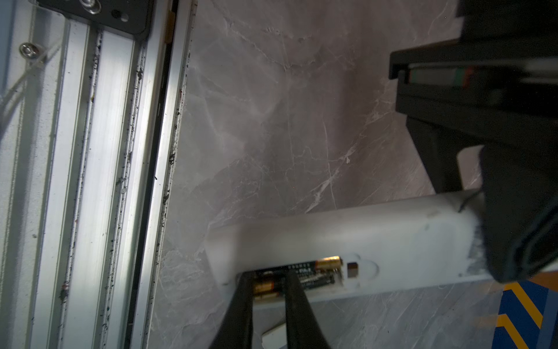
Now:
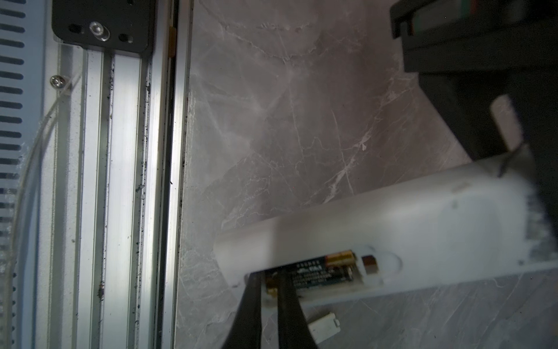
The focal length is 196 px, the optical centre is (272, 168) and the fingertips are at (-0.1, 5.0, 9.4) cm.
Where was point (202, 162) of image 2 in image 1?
[193, 160]
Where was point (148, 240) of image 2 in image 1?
[126, 238]
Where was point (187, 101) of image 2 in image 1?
[181, 93]
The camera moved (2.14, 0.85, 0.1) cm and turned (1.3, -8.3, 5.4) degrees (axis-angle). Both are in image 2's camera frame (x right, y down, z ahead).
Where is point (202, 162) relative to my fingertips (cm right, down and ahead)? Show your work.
Same point in image 1: (193, 160)
Lens distortion: small
Corrected for the turn = (193, 160) rotated by (-1.3, 8.3, -5.4) degrees = (224, 171)
Shift in x = 224 - 202 = 22 px
Pixels from centre = 224 - 272 = -48 px
Depth = (focal length × move right - pixels from centre × move ahead) / shift = (196 × 2.14 - (-48) × 0.1) / 22 = (419.44 - (-4.8)) / 22 = 424.24 / 22 = 19.3 cm
Right of the camera = (x - centre x) × depth / focal length = (202 - 272) × 19.3 / 196 = -6.9 cm
Down from the camera = (y - centre y) × depth / focal length = (162 - 168) × 19.3 / 196 = -0.6 cm
From the fingertips = (right, down, depth) - fingertips = (-6.9, -0.6, 19.3) - (-0.1, 5.0, 9.4) = (-6.8, -5.6, 9.9) cm
Is that point where the fingertips would close? no
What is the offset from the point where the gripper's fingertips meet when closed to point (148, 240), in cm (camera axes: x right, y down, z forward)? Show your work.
Same point in image 1: (126, 238)
Lens distortion: small
Corrected for the turn = (126, 238) rotated by (-1.3, 8.3, -5.4) degrees = (172, 248)
Shift in x = 172 - 148 = 24 px
Pixels from centre = 172 - 272 = -100 px
Depth = (focal length × move right - pixels from centre × move ahead) / shift = (196 × 2.14 - (-100) × 0.1) / 24 = (419.44 - (-10)) / 24 = 429.44 / 24 = 17.9 cm
Right of the camera ≈ -11.3 cm
Down from the camera ≈ 6.1 cm
From the fingertips = (right, down, depth) - fingertips = (-11.3, 6.1, 17.9) - (-0.1, 5.0, 9.4) = (-11.2, 1.1, 8.5) cm
Is that point where the fingertips would close? no
